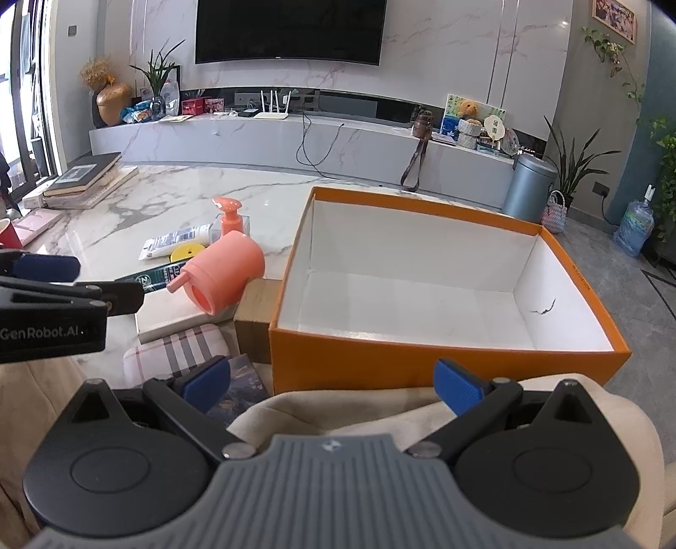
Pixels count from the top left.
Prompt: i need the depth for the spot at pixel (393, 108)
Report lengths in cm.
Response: Around 173.6 cm.

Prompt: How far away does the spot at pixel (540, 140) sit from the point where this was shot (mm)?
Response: Maybe 1593 mm.

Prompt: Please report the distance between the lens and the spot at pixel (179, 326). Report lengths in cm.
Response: About 28.4 cm from the camera.

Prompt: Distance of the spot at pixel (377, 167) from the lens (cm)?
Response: That's 172.6 cm.

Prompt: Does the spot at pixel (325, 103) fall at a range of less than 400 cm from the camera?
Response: yes

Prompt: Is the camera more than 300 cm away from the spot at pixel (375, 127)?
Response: no

